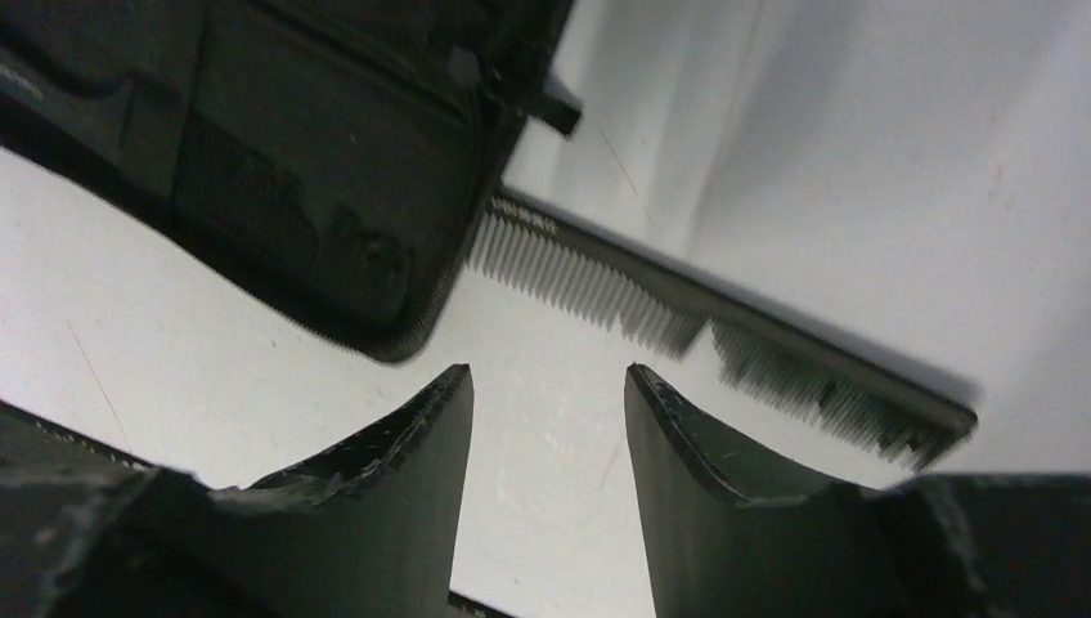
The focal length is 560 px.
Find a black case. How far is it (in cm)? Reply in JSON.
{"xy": [293, 128], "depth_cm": 17.3}
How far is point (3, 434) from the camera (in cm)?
31.1
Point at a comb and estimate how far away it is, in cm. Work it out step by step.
Pixel: (535, 251)
Edge pixels: (480, 226), (954, 445)
Size in pixels = √((954 - 480)² + (445 - 226)²) = 522 px
Physical size ≈ 16.1 cm
Distance from the camera = focal length × physical size / size in pixels = 560 × 16.1 / 522 = 17.3 cm
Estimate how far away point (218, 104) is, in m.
0.176
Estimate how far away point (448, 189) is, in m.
0.167
